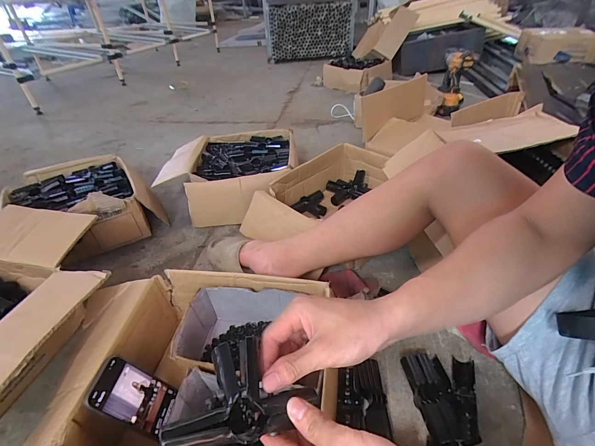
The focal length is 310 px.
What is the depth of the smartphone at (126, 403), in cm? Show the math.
Opposite edges: (96, 380), (168, 416)
Physical size across the view ~ 11.8 cm
Size in pixels = sqrt((168 - 96)**2 + (416 - 380)**2) = 80 px
Depth = focal length * physical size / size in pixels = 310 * 11.8 / 80 = 45.7 cm
